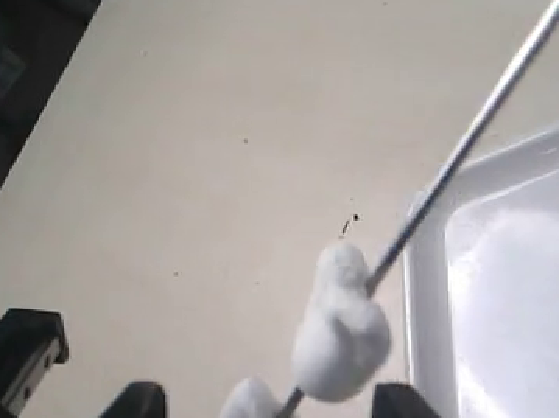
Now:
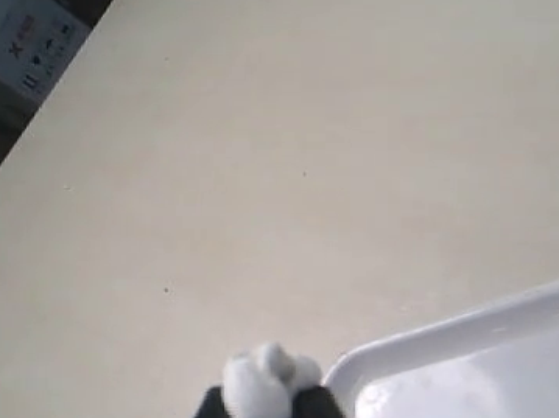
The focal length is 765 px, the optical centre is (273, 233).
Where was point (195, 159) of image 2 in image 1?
[269, 7]
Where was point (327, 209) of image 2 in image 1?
[411, 37]
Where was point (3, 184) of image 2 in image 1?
[84, 60]
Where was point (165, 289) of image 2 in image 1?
[245, 141]
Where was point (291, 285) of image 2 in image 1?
[374, 120]
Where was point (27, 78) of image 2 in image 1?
out of view
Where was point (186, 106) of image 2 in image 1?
out of view
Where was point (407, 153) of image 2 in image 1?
out of view
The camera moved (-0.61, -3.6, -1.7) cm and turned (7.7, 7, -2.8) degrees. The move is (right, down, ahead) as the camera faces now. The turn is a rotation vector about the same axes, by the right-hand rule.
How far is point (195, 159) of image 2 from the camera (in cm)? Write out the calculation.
In image 1: (269, 7)
Lens distortion: small
Corrected for the turn = (269, 7) rotated by (-7.7, -7, 2.8) degrees = (185, 112)
Disparity in y = 112 - 159 = -47 px
Pixels from centre = 112 - 233 = -121 px
Depth = (focal length · move down - pixels from centre · move ahead) / disparity = (765 · (-3.6) - (-121) · (-1.7)) / (-47) = (-2754 - 205.7) / (-47) = -2959.7 / (-47) = 63.0 cm
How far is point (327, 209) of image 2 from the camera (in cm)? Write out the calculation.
In image 1: (411, 37)
Lens distortion: small
Corrected for the turn = (411, 37) rotated by (-7.7, -7, 2.8) degrees = (320, 150)
Disparity in y = 150 - 209 = -59 px
Pixels from centre = 150 - 233 = -83 px
Depth = (focal length · move down - pixels from centre · move ahead) / disparity = (765 · (-3.6) - (-83) · (-1.7)) / (-59) = (-2754 - 141.1) / (-59) = -2895.1 / (-59) = 49.1 cm
